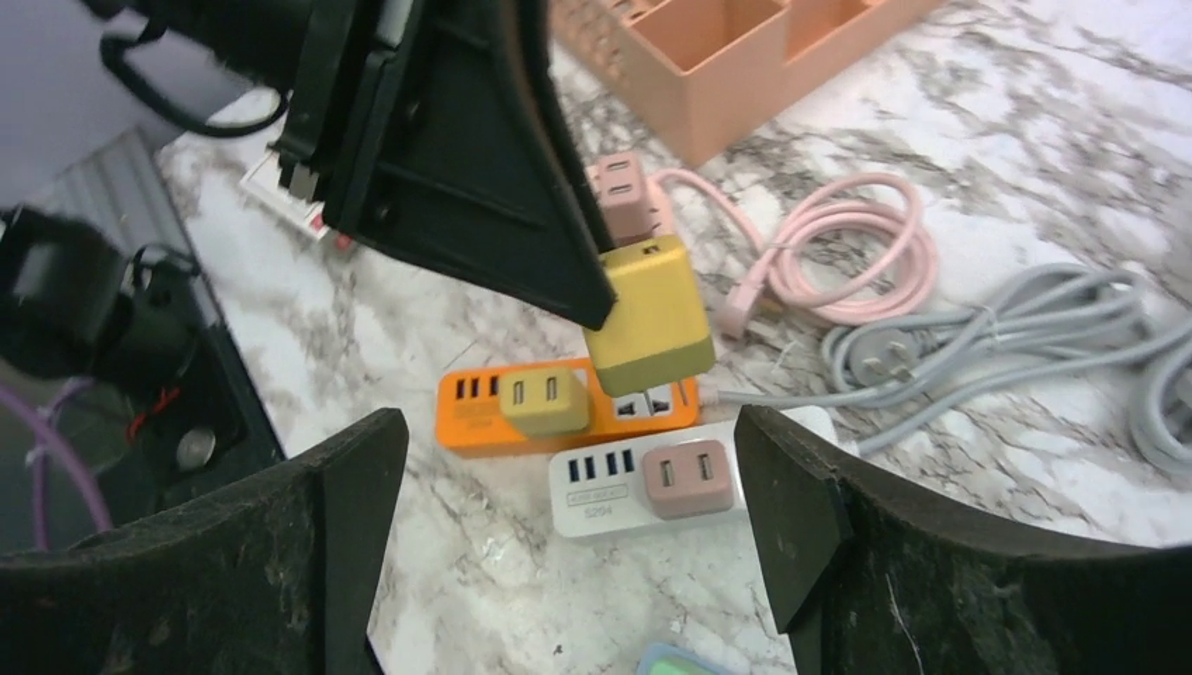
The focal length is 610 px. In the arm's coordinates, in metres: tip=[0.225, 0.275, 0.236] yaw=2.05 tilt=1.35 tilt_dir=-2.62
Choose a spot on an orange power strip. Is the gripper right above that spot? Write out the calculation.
Orange power strip: pixel (474, 432)
Where the gripper would land: (660, 547)
Error right in the image ≈ -0.105 m
Error up in the image ≈ 0.066 m
Image right, in the arm's axes = (cos(yaw), sin(yaw)) = (cos(2.05), sin(2.05)) = (-0.461, 0.887)
Image up, in the arm's axes = (-sin(yaw), cos(yaw)) = (-0.887, -0.461)
Move = error right × image right + error up × image up = -0.105 × (-0.461, 0.887) + 0.066 × (-0.887, -0.461) = (-0.010, -0.124) m
Target = tip + move = (0.225, 0.275) + (-0.010, -0.124) = (0.215, 0.151) m
Length of the move = √((-0.010)² + (-0.124)²) = 0.124 m
Lined up (within 0.02 m)? 0.124 ≥ 0.02, so no
